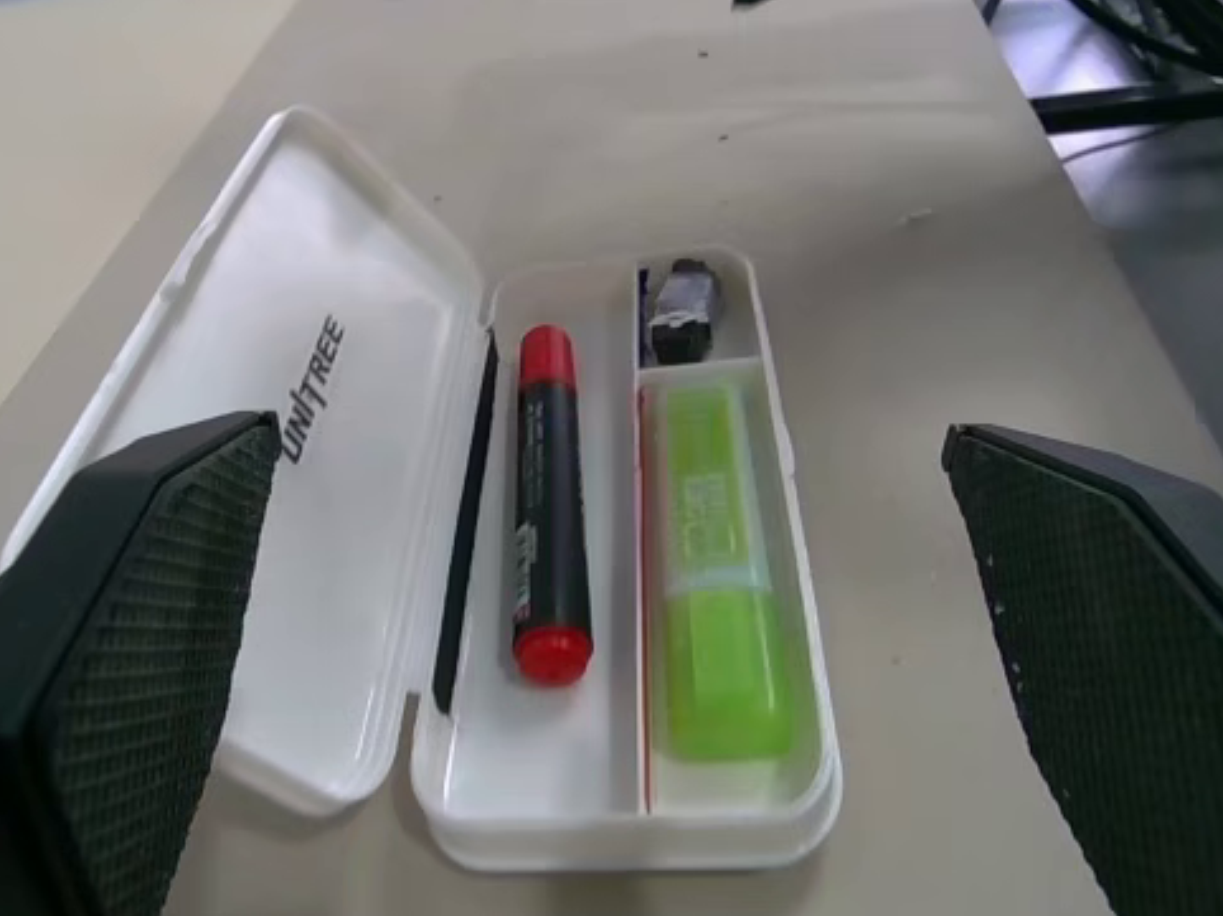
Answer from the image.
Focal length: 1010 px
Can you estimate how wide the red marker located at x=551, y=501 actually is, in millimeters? 16 mm, roughly.
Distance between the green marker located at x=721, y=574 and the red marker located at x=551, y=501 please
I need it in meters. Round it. About 0.05 m, straight-line.
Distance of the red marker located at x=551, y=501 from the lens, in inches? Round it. It's 10 in away.
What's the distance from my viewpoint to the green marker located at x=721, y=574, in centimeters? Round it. Looks like 22 cm.
